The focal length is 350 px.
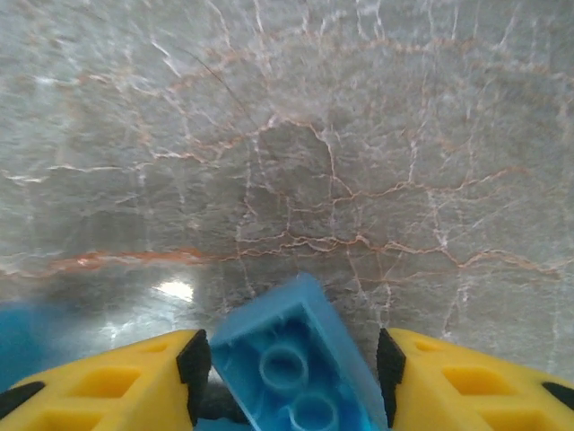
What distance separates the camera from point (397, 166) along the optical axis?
105 millimetres

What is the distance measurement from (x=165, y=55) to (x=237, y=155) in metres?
0.036

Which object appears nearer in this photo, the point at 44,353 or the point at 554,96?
the point at 554,96

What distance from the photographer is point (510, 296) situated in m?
0.110

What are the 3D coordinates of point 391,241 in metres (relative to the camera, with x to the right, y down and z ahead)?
(0.031, 0.009, 0.109)

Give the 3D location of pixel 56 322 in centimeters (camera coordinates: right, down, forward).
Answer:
(-8.0, 3.8, 11.8)

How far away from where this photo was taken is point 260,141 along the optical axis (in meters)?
0.105

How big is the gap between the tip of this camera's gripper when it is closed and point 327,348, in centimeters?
1.0

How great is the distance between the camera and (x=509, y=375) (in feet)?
0.214

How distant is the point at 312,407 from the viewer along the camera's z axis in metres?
0.092

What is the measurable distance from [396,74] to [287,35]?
0.109ft

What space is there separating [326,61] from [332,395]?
9.2 centimetres

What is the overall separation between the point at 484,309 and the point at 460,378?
0.049 metres

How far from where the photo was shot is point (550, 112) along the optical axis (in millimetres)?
100

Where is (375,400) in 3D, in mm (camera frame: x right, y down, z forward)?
(24, 54, 99)

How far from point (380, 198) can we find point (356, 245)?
0.016m

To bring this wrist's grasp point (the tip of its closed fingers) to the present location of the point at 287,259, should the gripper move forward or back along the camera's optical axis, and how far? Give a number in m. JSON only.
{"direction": "forward", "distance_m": 0.018}

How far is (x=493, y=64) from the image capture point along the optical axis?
0.099 meters

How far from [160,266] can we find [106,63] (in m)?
0.064

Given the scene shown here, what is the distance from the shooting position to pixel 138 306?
0.380 feet

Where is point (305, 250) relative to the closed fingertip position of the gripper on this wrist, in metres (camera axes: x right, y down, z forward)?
(0.004, -0.023, 0.017)

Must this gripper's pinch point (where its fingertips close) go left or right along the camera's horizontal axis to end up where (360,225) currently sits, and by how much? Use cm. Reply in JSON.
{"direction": "right", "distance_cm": 2.1}

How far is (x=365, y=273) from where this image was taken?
0.111 m

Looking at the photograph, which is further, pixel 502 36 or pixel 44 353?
pixel 44 353
